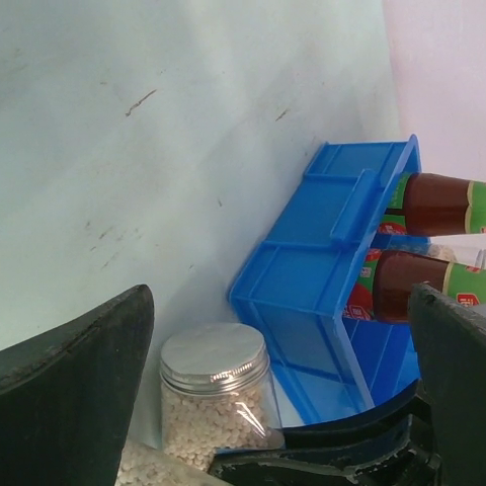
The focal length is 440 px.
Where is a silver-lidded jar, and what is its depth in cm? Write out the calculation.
Location: (218, 395)
Opposite edges: (202, 326), (224, 449)
Size in pixels = sqrt((224 - 202)^2 + (449 - 326)^2) = 125 px
True size: about 6.7 cm
Depth = focal length * true size / size in pixels = 440 * 6.7 / 125 = 23.6 cm
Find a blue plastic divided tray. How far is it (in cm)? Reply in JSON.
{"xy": [343, 359], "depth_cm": 28.0}
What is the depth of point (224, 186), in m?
0.285
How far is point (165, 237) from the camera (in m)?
0.245
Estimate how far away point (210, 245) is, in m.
0.278
